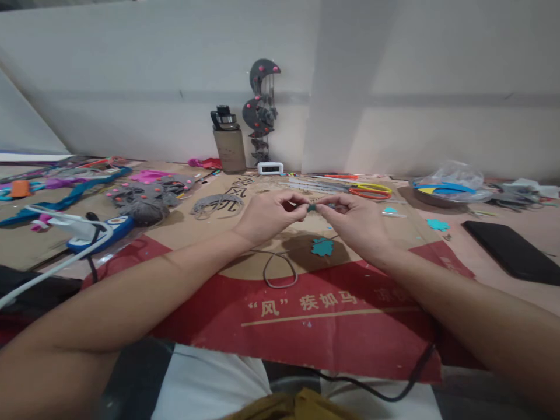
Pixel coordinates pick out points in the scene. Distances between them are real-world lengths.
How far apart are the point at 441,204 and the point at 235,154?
59.7cm

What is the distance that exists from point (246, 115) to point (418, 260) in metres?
0.565

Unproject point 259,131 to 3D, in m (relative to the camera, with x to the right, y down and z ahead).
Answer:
(-0.059, -0.303, 0.531)

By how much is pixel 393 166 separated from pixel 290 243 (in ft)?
1.728

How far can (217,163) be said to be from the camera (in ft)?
2.133

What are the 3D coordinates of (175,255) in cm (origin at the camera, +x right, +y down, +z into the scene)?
(-12.5, 7.1, 21.9)

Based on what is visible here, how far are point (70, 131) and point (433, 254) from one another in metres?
1.252

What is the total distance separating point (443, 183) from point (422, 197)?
2.85 inches

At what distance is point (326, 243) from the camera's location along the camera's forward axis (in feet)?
1.075

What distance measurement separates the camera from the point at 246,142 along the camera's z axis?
599 mm

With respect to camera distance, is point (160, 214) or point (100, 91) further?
point (100, 91)

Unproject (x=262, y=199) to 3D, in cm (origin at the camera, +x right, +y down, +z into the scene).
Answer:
(-2.4, -1.8, 24.7)

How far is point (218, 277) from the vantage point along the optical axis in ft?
0.865

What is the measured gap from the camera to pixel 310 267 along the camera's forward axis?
28.3 centimetres

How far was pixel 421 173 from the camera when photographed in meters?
0.633

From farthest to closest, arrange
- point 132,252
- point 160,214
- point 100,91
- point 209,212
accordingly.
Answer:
point 100,91, point 209,212, point 160,214, point 132,252

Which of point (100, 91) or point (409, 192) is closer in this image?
point (409, 192)

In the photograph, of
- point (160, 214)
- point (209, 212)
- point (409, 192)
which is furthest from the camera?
point (409, 192)

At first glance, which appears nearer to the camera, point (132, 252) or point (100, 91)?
point (132, 252)

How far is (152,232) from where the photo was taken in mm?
348

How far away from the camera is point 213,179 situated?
58.0 cm

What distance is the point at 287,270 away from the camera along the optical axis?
27.6cm

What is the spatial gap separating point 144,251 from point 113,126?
0.758 metres
